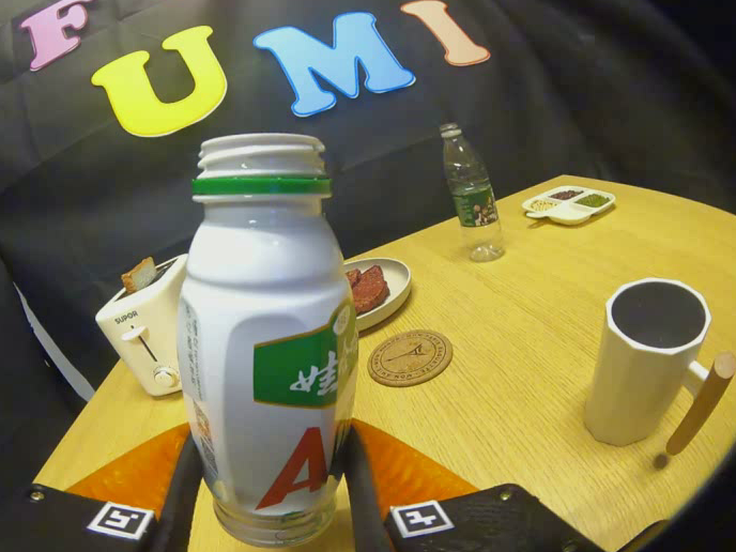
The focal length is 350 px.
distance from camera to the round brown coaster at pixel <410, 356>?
35.6 cm
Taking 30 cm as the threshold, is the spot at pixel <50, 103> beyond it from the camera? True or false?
true
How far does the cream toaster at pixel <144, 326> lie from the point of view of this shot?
33.3 cm
